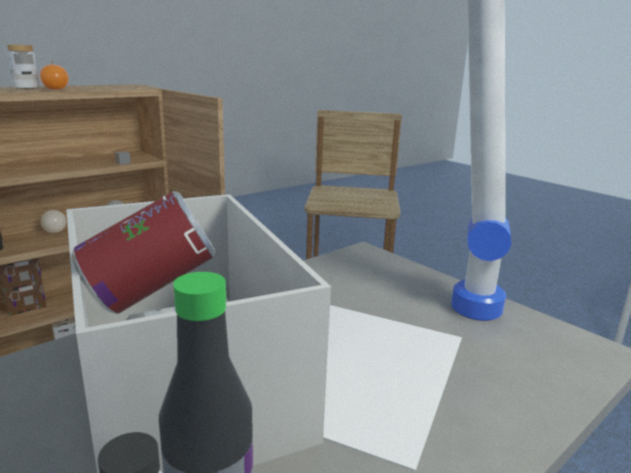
<question>So how far away from us is the point at x=26, y=274 in this picture?
[A] 2.316 m
[B] 1.415 m</question>
<answer>[B]</answer>
<question>What distance is the can located at x=142, y=253 from the camera at?
[A] 0.238 m
[B] 0.447 m</question>
<answer>[B]</answer>
<question>Depth check: is the bottle located at x=204, y=387 in front of the point at x=88, y=305 from the camera's point of view?
[A] Yes
[B] No</question>
<answer>[A]</answer>
